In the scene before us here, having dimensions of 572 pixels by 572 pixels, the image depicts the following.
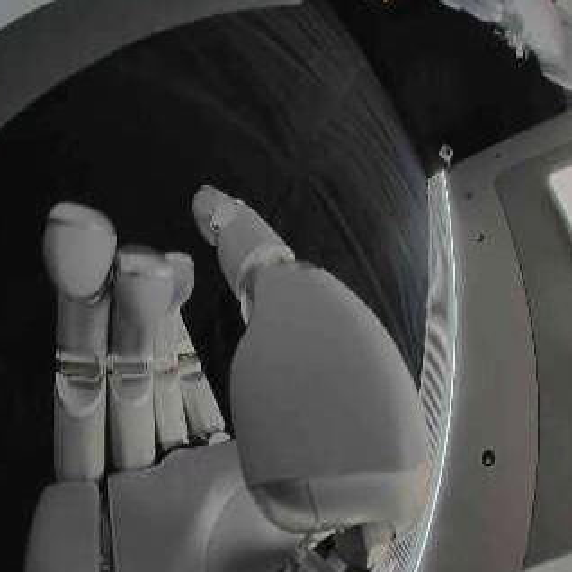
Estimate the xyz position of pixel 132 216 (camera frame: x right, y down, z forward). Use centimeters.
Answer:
(-34.4, -13.3, 46.8)

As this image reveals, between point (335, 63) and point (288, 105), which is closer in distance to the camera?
point (288, 105)

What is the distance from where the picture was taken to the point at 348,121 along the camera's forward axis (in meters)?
1.29

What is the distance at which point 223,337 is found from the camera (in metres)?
0.56

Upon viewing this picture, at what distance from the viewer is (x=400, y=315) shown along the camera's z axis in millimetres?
1201

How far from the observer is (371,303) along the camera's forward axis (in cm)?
102.5

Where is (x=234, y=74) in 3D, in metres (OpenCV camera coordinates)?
(-0.161, -0.646, 0.780)

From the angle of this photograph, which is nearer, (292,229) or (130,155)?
(130,155)

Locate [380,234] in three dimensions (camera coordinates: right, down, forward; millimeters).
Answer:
(489, -210, 1214)

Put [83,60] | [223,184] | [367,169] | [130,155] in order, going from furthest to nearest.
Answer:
[367,169] > [223,184] > [130,155] > [83,60]

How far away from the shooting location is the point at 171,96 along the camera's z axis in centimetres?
59.0

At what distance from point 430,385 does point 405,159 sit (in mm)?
1463

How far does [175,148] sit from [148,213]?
0.600ft

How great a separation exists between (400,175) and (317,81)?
2.804 ft

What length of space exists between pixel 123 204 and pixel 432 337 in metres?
1.66

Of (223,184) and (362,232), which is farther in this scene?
(362,232)

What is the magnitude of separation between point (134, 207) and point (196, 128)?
29.2cm

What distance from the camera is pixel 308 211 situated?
86.8 centimetres

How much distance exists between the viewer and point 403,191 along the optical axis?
64.45 inches

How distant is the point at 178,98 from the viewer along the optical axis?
60.6 cm

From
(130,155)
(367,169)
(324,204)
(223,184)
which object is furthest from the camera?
(367,169)

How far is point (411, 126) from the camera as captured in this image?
2.19m

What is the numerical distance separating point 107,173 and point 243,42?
82.0 centimetres
